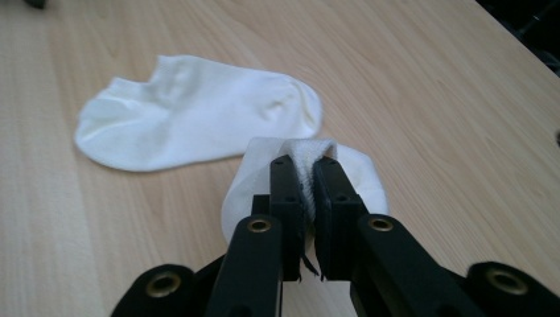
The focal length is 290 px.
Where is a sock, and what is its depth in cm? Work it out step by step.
Pixel: (168, 122)
Opposite edges: (77, 129), (307, 86)
Apparent span = √((307 − 77)² + (129 − 86)²) = 234 px
Actual span ≈ 18.1 cm
Distance = focal length × actual span ÷ apparent span = 290 × 18.1 ÷ 234 = 22.4 cm
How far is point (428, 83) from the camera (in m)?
0.30
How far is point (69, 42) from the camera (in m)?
0.23
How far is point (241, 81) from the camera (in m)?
0.25
